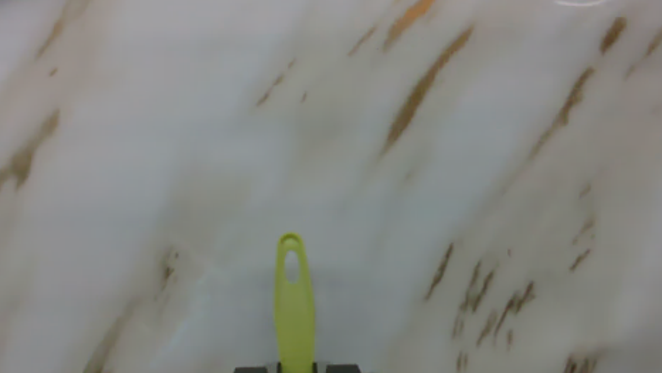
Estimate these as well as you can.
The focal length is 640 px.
> How far off is pixel [43, 61] from whoever took this picture (cm)?
Depth: 29.4 cm.
> How far is it from pixel [281, 50] over to pixel [543, 298] (cm)?
I'd say 16.8 cm.
> distance pixel [386, 360] and pixel [43, 61]
In cm, please.
They're about 21.0 cm apart.
> How much distance lies between pixel [57, 326] and pixel [630, 48], point to point (cm)?
~29.7 cm
> From the camera's point of view, is pixel [57, 326] more than 14 cm away?
Yes
